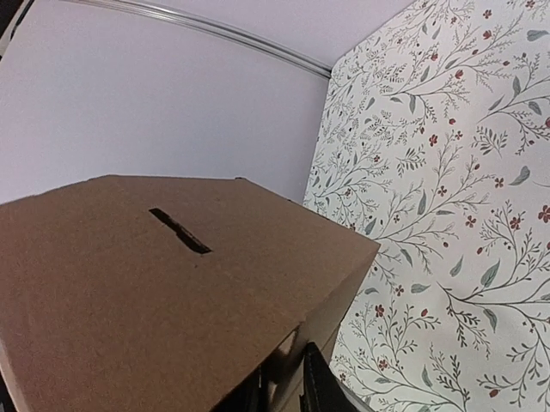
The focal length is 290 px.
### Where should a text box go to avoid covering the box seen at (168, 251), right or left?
right

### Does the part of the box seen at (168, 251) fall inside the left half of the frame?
yes

